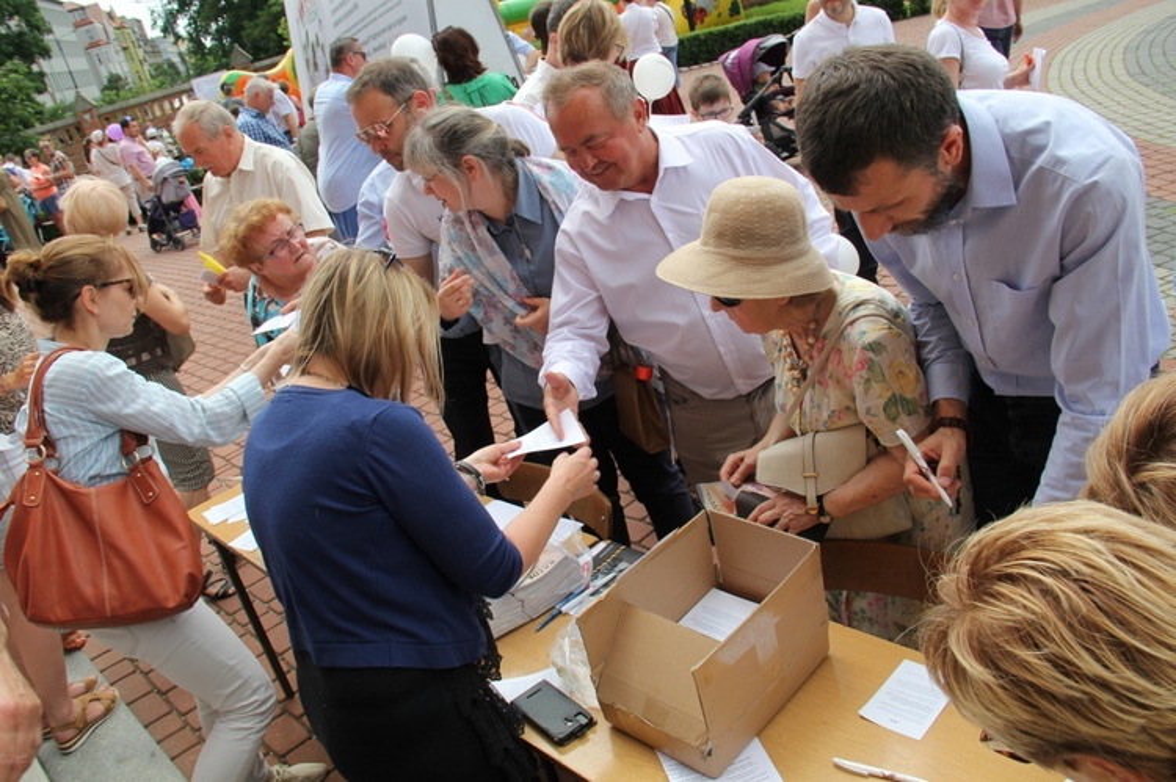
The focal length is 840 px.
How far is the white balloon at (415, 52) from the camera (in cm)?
516.8
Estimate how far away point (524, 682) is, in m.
2.184
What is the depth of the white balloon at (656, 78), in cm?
564.1
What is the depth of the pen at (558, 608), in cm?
243.9
